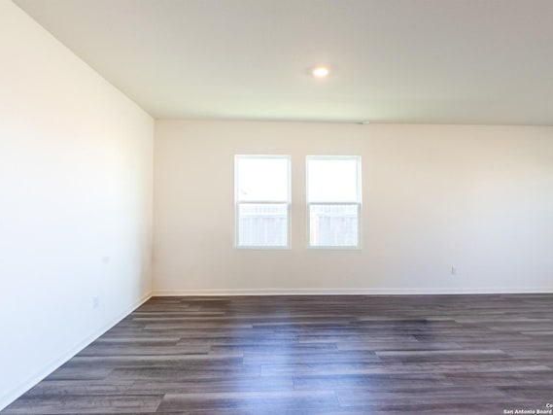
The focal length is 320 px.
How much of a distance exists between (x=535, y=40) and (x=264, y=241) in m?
3.64

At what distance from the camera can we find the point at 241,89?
341cm

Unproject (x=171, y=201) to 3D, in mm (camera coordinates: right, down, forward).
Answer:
(-1531, -85, 4603)

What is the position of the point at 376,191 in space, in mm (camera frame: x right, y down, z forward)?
(1511, -235, 4768)

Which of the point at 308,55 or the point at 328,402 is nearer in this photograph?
the point at 328,402

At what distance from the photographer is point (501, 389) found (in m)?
2.21

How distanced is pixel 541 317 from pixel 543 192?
6.94 ft

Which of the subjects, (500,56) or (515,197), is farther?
(515,197)

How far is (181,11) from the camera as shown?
6.81 ft

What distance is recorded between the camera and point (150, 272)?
452 centimetres

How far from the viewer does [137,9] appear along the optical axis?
2061 millimetres

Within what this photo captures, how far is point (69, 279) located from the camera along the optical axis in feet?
8.64

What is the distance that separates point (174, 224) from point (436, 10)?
12.8ft

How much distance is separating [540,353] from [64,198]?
14.0 ft

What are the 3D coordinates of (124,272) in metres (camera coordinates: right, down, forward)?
(-1.78, 0.77, 3.71)

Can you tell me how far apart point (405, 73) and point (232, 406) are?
310 centimetres

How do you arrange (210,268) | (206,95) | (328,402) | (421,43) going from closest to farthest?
1. (328,402)
2. (421,43)
3. (206,95)
4. (210,268)

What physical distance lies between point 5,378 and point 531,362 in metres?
3.86

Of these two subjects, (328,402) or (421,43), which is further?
(421,43)

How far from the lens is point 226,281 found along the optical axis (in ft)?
15.3

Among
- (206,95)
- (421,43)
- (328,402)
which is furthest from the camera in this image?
(206,95)

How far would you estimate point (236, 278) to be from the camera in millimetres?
4667

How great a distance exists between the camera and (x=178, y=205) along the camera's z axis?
4603mm
